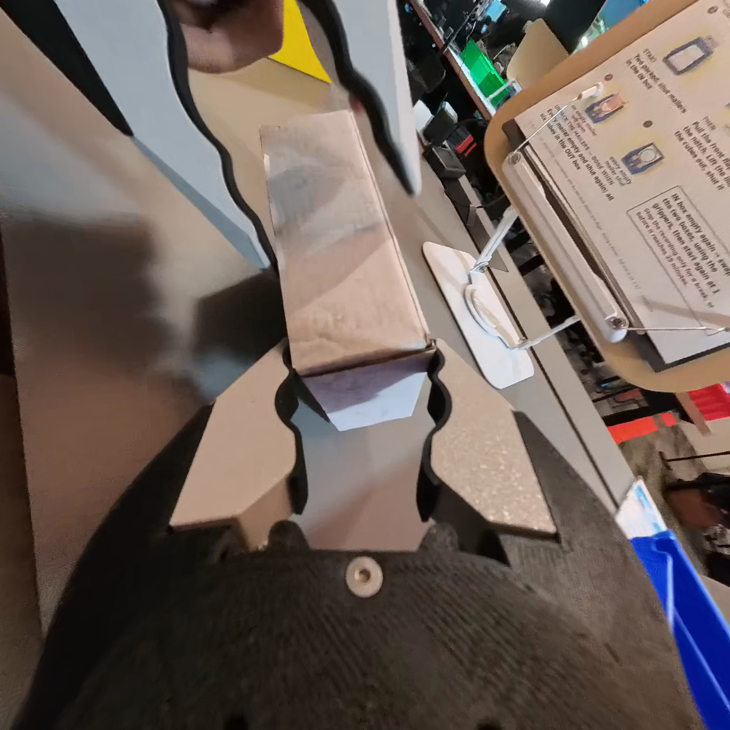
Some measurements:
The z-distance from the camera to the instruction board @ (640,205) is 27.3 cm.
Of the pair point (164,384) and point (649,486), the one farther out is point (649,486).
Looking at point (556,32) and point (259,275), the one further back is point (556,32).
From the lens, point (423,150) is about 61.6 cm away.
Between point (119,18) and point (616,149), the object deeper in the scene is point (616,149).
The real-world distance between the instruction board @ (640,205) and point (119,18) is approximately 36.8 cm.
